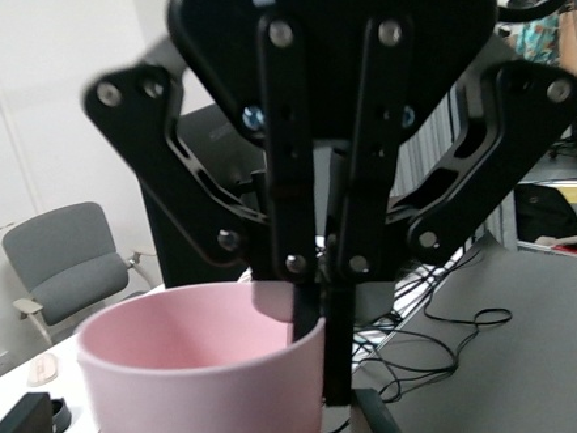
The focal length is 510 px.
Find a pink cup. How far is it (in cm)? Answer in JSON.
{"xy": [206, 400], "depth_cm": 11.5}
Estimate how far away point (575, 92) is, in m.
0.12
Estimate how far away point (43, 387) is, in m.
1.04
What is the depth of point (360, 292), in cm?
14.3
